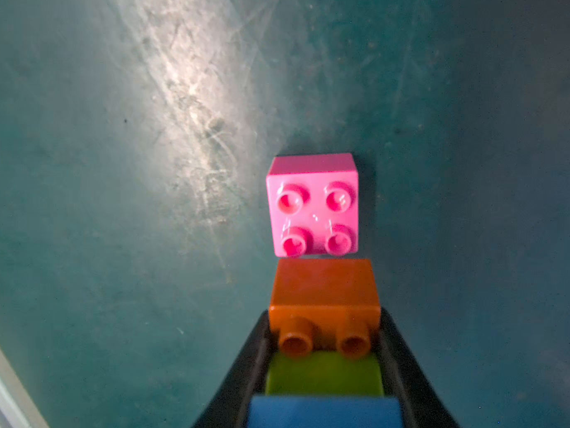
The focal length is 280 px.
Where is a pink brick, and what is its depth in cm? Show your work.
Position in the image: (312, 205)
Edge pixels: (269, 208), (358, 203)
Apparent size = √((358 - 269)² + (208 - 203)²) = 89 px
Real size ≈ 3.1 cm
Depth = focal length · real size / apparent size = 280 · 3.1 / 89 = 9.8 cm
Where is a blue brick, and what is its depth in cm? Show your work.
Position in the image: (323, 415)
Edge pixels: (248, 415), (402, 415)
Apparent size = 402 - 248 = 154 px
Real size ≈ 3.1 cm
Depth = focal length · real size / apparent size = 280 · 3.1 / 154 = 5.6 cm
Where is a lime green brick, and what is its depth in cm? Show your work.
Position in the image: (323, 374)
Edge pixels: (268, 372), (380, 374)
Apparent size = √((380 - 268)² + (374 - 372)²) = 112 px
Real size ≈ 3.0 cm
Depth = focal length · real size / apparent size = 280 · 3.0 / 112 = 7.5 cm
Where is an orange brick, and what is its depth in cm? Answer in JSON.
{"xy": [323, 287], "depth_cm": 8.1}
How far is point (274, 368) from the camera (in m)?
0.074
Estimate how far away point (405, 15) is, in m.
0.096
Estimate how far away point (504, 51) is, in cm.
10.0
